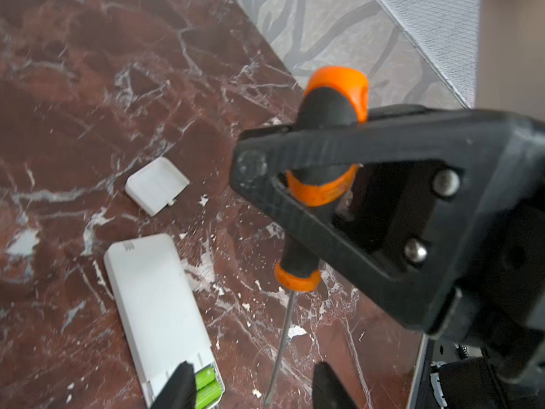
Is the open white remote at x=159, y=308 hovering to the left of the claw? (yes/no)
Yes.

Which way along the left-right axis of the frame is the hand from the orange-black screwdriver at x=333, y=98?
Left.

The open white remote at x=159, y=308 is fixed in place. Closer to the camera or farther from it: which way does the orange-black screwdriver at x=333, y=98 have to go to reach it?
Farther.

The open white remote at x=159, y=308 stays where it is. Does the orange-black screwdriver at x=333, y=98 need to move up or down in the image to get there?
Down.

